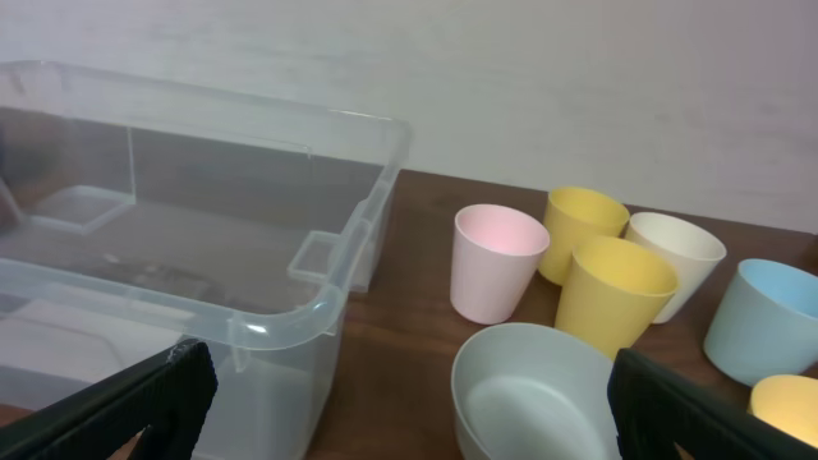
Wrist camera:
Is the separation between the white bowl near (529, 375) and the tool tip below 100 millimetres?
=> nope
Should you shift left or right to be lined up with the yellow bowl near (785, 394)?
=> right
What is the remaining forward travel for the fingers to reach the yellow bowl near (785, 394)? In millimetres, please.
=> 134 millimetres
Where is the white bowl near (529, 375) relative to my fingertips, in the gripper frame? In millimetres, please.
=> right 90 millimetres / down 153 millimetres / forward 161 millimetres
